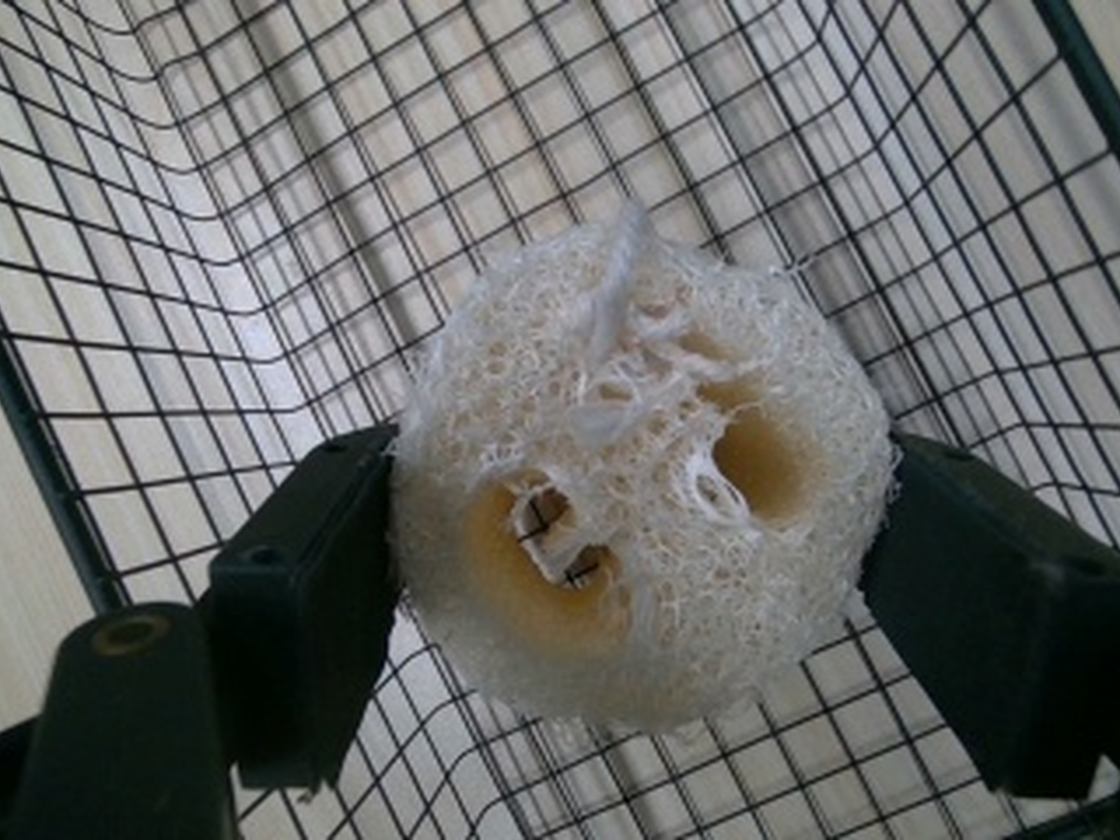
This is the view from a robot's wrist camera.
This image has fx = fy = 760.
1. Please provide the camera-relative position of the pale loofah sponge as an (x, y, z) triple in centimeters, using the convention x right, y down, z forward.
[0.9, 0.3, 7.5]
